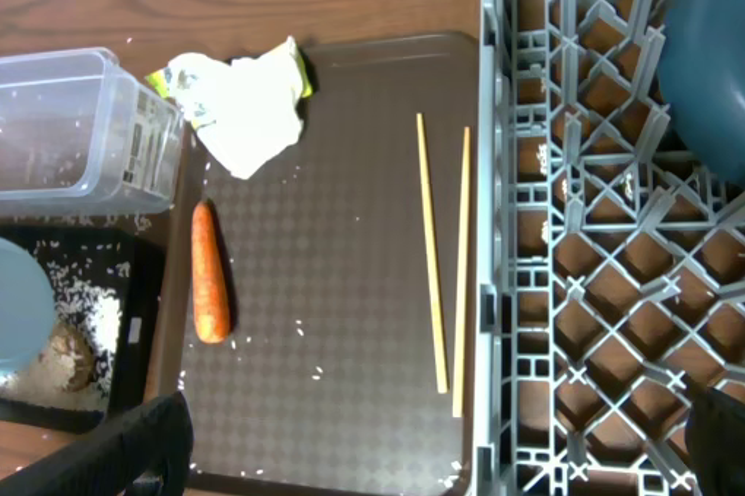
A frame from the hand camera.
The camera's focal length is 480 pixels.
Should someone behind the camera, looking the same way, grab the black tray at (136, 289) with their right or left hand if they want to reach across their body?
Right
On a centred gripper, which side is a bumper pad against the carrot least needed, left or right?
Right
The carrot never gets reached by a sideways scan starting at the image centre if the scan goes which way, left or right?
Right
